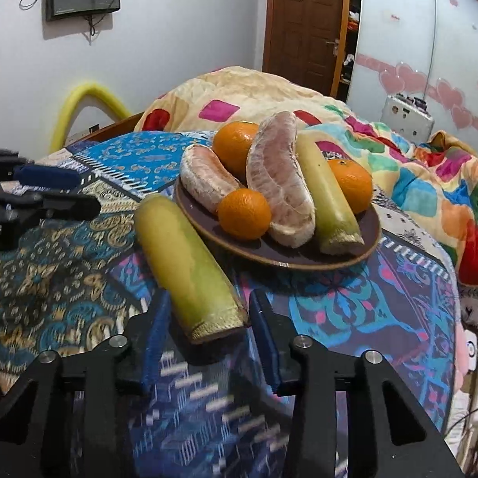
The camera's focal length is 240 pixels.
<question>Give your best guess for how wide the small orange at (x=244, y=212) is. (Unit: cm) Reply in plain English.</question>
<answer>For the small orange at (x=244, y=212), the width is 4cm.</answer>
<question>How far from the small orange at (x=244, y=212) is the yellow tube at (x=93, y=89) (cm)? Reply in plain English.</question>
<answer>The actual distance between the yellow tube at (x=93, y=89) and the small orange at (x=244, y=212) is close to 129cm.</answer>
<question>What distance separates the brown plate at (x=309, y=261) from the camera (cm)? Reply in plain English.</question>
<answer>Relative to the camera, the brown plate at (x=309, y=261) sits at a depth of 15cm.</answer>
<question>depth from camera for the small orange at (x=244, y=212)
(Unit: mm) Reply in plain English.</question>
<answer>Seen from the camera, the small orange at (x=244, y=212) lies at a depth of 155mm.</answer>
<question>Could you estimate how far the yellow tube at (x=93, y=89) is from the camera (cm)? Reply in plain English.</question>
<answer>From the viewpoint of this photo, the yellow tube at (x=93, y=89) is 100cm away.</answer>
